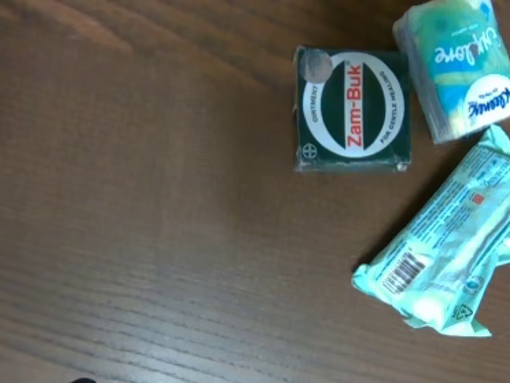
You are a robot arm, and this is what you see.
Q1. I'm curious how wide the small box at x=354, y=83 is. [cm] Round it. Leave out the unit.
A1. 6

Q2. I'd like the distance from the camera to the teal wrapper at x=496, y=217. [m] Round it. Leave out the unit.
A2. 0.24

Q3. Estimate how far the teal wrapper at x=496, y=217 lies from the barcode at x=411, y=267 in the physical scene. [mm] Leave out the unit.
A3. 53

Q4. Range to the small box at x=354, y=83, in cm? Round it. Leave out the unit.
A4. 24

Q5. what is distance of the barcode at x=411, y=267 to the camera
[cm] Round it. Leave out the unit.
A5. 24

